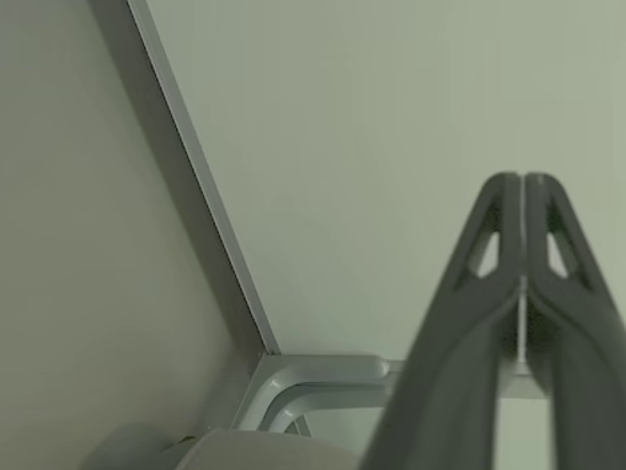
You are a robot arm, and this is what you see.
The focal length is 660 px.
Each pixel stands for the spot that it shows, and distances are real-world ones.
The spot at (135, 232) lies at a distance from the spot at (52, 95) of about 19 centimetres.
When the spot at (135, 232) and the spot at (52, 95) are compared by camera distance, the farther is the spot at (135, 232).
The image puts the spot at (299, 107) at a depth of 73 centimetres.
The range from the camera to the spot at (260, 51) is 70 centimetres.
